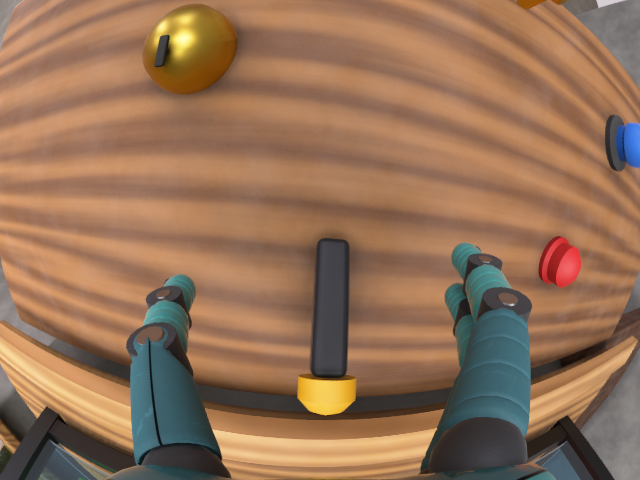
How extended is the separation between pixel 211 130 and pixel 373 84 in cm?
11.1

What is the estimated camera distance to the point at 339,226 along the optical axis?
0.18 metres

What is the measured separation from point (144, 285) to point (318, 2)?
256 mm

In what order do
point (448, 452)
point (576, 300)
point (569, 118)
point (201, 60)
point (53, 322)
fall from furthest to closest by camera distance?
point (576, 300), point (53, 322), point (569, 118), point (201, 60), point (448, 452)

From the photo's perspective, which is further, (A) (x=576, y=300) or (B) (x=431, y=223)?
(A) (x=576, y=300)

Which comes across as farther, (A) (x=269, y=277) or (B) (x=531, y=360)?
(B) (x=531, y=360)

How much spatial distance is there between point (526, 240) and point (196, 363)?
33.1 centimetres

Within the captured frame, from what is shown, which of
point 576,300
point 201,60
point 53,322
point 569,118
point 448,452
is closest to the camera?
point 448,452

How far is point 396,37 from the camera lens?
0.455ft

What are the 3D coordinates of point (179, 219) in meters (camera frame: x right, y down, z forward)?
(-0.101, -0.015, 0.171)

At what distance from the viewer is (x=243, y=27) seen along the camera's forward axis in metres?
0.13

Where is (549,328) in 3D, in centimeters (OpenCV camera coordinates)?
(29.5, 11.4, 23.4)

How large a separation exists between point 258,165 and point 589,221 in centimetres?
35.7

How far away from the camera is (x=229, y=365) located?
0.21m

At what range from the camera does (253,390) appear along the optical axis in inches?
8.91

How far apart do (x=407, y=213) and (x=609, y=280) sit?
0.40 meters

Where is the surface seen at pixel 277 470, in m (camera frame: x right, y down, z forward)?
(-0.047, 0.253, 0.208)

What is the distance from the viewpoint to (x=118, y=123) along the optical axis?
0.474 ft

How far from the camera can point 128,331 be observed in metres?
0.20

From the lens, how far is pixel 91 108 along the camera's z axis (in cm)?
13.7

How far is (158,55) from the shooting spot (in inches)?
3.92

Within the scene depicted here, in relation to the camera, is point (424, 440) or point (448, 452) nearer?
point (448, 452)

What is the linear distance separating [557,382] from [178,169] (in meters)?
0.45
